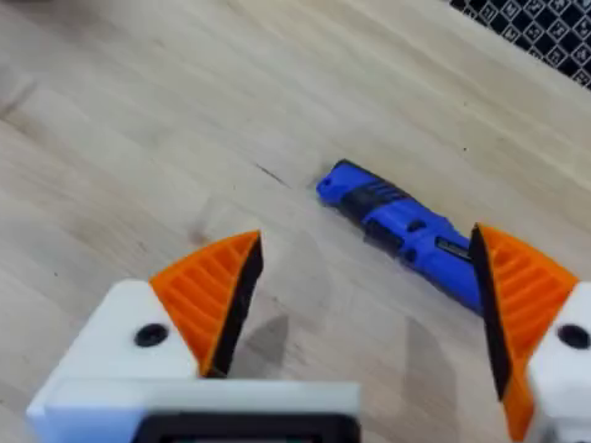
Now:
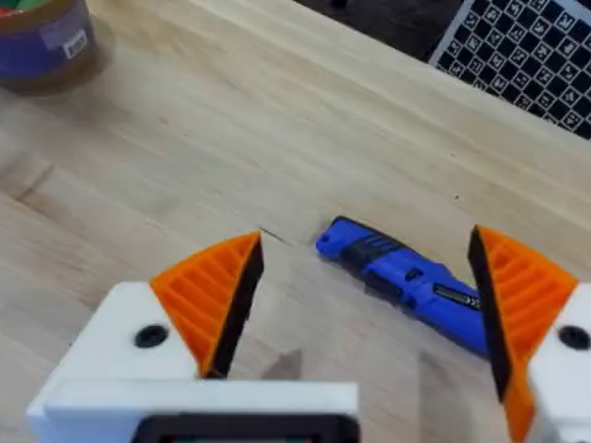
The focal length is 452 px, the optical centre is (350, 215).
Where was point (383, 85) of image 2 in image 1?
[396, 23]
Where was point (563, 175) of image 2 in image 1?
[575, 135]
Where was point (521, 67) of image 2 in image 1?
[535, 18]
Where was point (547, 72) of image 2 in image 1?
[561, 25]
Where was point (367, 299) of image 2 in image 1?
[365, 247]
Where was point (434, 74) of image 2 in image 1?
[452, 15]
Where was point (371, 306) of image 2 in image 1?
[369, 255]
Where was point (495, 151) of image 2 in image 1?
[508, 103]
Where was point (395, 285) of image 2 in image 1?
[396, 236]
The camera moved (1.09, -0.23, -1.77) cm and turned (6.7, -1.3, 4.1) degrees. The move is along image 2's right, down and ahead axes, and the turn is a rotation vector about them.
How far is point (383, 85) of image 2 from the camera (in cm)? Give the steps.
In image 1: (396, 23)
Lens distortion: small
With the camera's turn undone = (396, 23) rotated by (-6.7, 1.3, -4.1) degrees = (393, 79)
Disparity in x = 393 - 383 = 10 px
Pixels from centre = 393 - 350 = 43 px
Depth = (focal length · move right - pixels from centre · move ahead) / disparity = (452 · 1.09 - 43 · (-1.77)) / 10 = (492.68 - (-76.11)) / 10 = 568.79 / 10 = 56.9 cm
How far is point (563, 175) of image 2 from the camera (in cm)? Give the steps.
In image 1: (575, 135)
Lens distortion: small
With the camera's turn undone = (575, 135) rotated by (-6.7, 1.3, -4.1) degrees = (580, 172)
Disparity in x = 580 - 563 = 17 px
Pixels from centre = 580 - 350 = 230 px
Depth = (focal length · move right - pixels from centre · move ahead) / disparity = (452 · 1.09 - 230 · (-1.77)) / 17 = (492.68 - (-407.1)) / 17 = 899.78 / 17 = 52.9 cm
